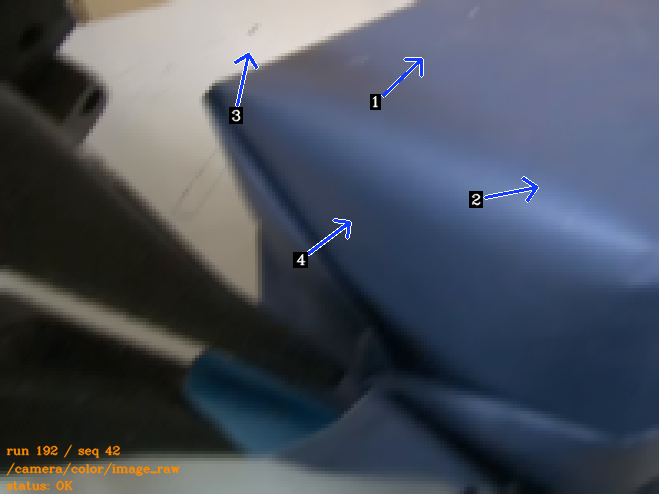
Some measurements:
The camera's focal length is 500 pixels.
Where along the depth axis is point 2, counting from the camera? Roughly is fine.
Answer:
0.08 metres
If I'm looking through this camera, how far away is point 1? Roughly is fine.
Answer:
0.13 metres
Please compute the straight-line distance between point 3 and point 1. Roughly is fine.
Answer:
0.30 metres
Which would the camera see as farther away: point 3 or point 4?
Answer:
point 3
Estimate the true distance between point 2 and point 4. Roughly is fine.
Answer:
0.05 metres
